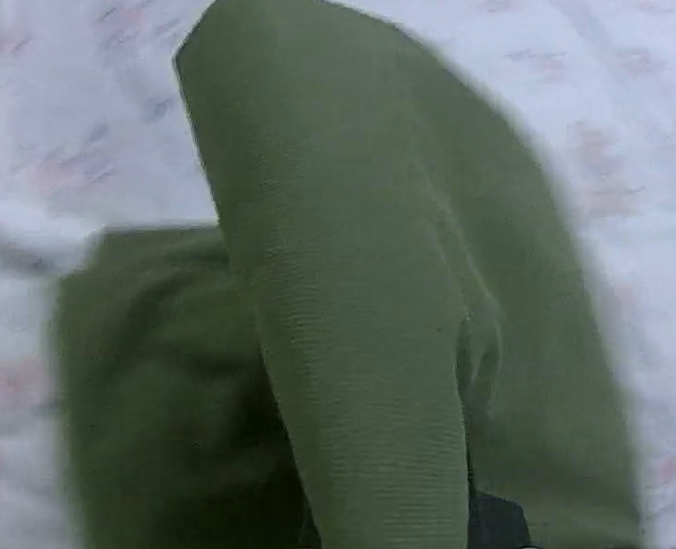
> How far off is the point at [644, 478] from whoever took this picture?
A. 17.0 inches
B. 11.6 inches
B
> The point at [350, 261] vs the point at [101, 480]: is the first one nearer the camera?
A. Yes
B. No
A
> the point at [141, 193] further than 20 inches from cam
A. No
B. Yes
A
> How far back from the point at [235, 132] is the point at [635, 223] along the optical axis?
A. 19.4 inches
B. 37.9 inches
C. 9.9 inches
C
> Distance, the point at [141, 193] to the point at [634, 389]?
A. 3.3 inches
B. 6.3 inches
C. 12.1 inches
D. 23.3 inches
C
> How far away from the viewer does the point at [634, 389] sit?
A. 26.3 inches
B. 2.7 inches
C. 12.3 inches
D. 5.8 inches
C
